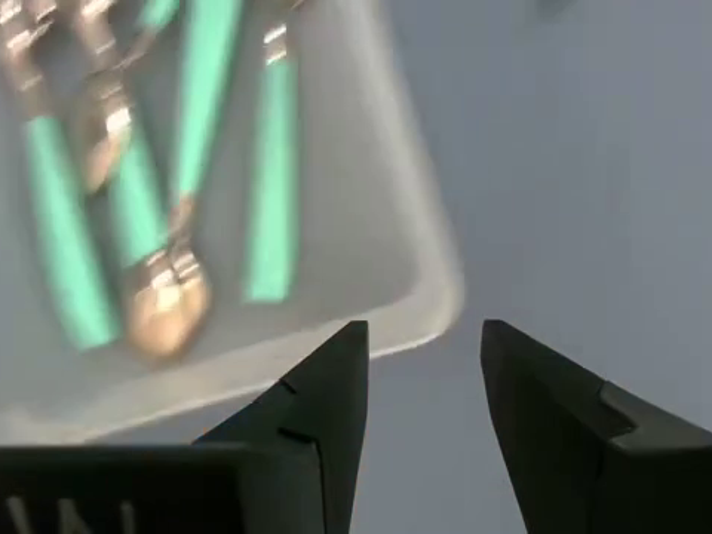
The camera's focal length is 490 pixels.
In this picture, the teal handle at (71, 264) is left of the gripper or right? left
Give the along-axis distance from the fingertip plane to the teal handle at (71, 264). I need it in cm. Roughly is fine. 11
